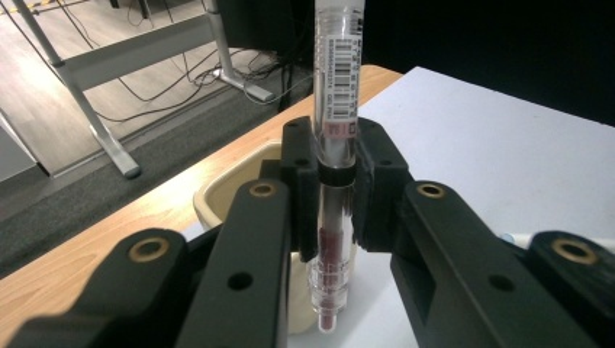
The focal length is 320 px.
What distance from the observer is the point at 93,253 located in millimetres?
313

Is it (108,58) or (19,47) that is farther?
(19,47)

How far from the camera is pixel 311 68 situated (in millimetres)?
1891

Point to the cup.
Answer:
[234,196]

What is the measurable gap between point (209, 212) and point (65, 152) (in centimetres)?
163.9

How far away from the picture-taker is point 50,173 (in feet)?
4.33

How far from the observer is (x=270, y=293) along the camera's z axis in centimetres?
5.1

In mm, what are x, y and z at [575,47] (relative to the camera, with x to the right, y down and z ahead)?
(714, -339, 834)

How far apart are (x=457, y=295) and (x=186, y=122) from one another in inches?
65.75

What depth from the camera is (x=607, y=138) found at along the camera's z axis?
1.195 ft

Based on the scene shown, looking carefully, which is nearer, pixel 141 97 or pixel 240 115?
pixel 240 115

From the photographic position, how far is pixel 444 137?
0.38m

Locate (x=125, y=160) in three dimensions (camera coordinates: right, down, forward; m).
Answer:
(-0.767, -0.059, 1.320)

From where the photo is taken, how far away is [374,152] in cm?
8.9

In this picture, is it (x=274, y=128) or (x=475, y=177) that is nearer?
(x=475, y=177)

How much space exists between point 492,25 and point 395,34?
401 millimetres

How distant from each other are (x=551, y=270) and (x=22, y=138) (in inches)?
80.89

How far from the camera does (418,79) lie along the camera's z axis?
485mm
